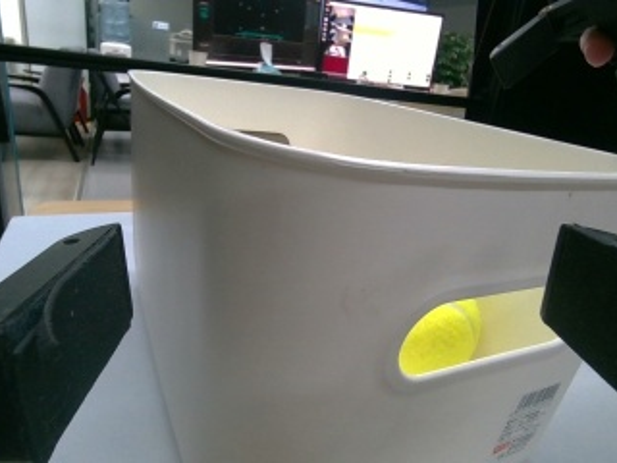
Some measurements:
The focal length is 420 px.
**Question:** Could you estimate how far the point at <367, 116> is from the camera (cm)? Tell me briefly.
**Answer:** The point at <367, 116> appears at a camera distance of 34.5 cm.

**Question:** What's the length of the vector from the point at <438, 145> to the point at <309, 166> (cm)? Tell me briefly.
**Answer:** Between the point at <438, 145> and the point at <309, 166>, the distance is 21.3 cm.

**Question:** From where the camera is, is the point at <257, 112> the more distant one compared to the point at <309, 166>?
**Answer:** yes

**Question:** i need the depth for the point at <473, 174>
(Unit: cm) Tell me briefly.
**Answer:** The distance between the lens and the point at <473, 174> is 10.3 cm.

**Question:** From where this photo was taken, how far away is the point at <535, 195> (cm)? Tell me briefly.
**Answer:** From the viewpoint of this photo, the point at <535, 195> is 11.7 cm away.

